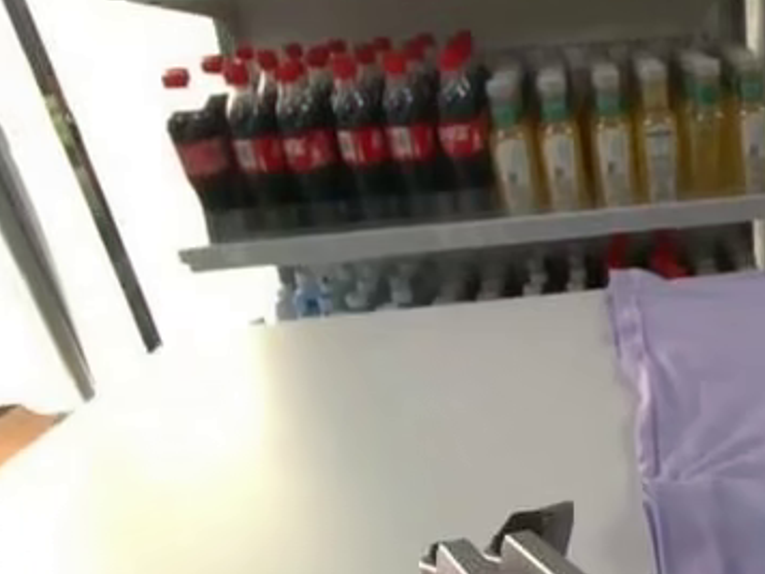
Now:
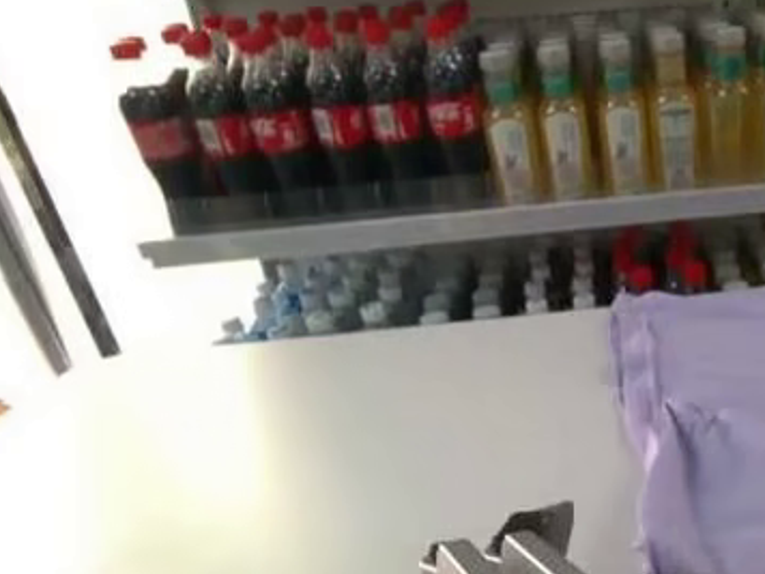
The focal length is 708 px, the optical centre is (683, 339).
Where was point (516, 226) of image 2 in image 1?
[516, 235]
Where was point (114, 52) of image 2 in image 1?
[165, 81]
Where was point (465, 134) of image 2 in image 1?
[472, 153]
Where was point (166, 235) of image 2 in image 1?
[203, 243]
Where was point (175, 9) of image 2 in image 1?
[208, 43]
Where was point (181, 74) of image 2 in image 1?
[219, 100]
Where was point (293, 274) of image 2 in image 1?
[308, 281]
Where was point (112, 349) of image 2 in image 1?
[156, 341]
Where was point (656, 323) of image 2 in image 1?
[645, 302]
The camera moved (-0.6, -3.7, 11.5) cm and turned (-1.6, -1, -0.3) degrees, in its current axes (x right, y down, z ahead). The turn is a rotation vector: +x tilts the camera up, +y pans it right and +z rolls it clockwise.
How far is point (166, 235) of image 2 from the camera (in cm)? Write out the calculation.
Match in image 1: (203, 243)
Lens distortion: small
With the camera's turn undone = (203, 243) rotated by (1.6, 1, 0.3) degrees = (219, 222)
Disparity in x = 219 − 166 = 53 px
Pixels from centre = 219 − 683 = -464 px
Depth = (focal length × move right − pixels from centre × move ahead) ÷ disparity = (708 × (-0.6) − (-464) × 11.5) ÷ 53 = (-424.8 − (-5336)) ÷ 53 = 4911.2 ÷ 53 = 92.7 cm
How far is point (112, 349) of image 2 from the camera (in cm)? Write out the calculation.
Match in image 1: (156, 341)
Lens distortion: too large to triangulate
Depth ≈ 87.0 cm
